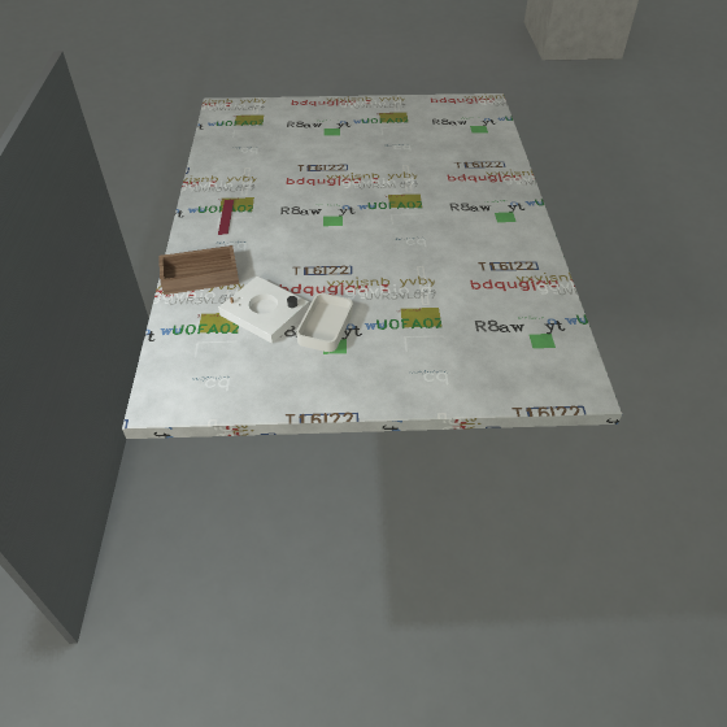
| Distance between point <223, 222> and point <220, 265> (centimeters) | 13.5 |
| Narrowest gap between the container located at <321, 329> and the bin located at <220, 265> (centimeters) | 15.1 |
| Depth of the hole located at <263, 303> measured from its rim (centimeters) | 1.3 |
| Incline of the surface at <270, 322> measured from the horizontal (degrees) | 0 |
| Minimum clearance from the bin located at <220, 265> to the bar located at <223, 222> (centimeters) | 7.5 |
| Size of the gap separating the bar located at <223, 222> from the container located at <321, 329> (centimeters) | 27.0 |
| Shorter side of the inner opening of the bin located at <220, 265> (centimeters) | 6.1 |
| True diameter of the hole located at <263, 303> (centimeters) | 5.0 |
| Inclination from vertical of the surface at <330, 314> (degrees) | 90 |
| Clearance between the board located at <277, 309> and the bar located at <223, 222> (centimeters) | 16.3 |
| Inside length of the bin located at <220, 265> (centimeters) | 12.0 |
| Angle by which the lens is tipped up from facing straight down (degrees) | 42 |
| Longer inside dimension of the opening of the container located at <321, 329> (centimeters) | 10.3 |
